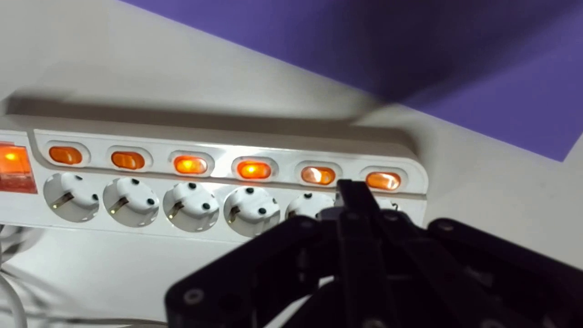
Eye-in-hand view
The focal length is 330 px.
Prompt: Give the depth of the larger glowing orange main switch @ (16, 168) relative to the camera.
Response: The larger glowing orange main switch @ (16, 168) sits 22 cm from the camera.

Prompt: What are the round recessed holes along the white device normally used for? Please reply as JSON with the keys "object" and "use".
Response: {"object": "power sockets", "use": "plugging in electrical devices to supply them with power"}

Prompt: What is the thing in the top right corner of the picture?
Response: A flat purple surface

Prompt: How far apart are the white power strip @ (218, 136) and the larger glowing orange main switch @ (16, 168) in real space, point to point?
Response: Between the white power strip @ (218, 136) and the larger glowing orange main switch @ (16, 168), the distance is 13 cm.

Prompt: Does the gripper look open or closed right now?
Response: It looks closed

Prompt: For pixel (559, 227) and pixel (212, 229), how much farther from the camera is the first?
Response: Along the depth axis, pixel (559, 227) lies beyond pixel (212, 229) by 4 cm.

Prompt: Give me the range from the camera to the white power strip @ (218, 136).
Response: The estimated depth of the white power strip @ (218, 136) from the camera is 22 cm.

